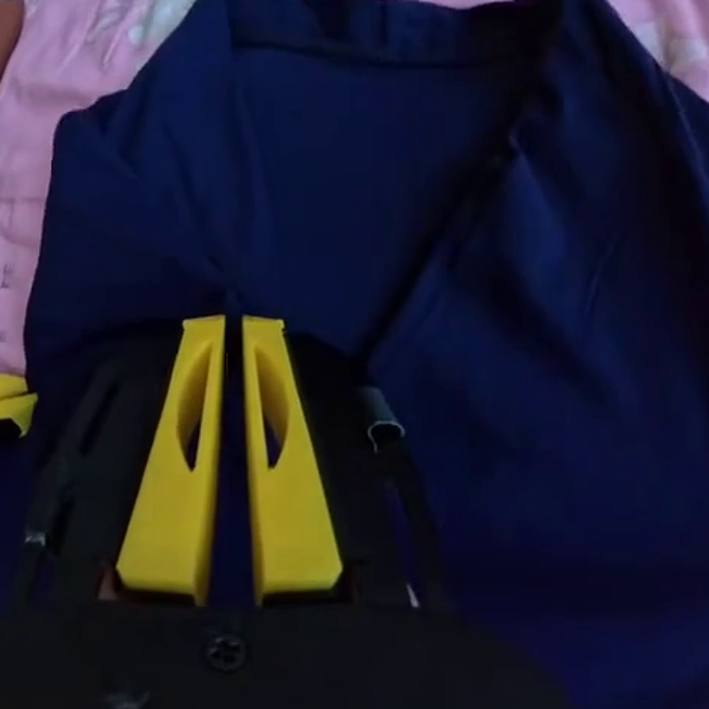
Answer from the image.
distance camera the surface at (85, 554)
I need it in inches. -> approx. 2.1 in
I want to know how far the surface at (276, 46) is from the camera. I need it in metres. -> approx. 0.187 m
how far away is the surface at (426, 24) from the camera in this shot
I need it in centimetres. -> approx. 17.0 cm
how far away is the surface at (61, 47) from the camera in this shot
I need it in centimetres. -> approx. 25.4 cm
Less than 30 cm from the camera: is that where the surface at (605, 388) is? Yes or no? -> yes
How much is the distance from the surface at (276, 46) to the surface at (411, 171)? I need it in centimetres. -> approx. 10.4 cm
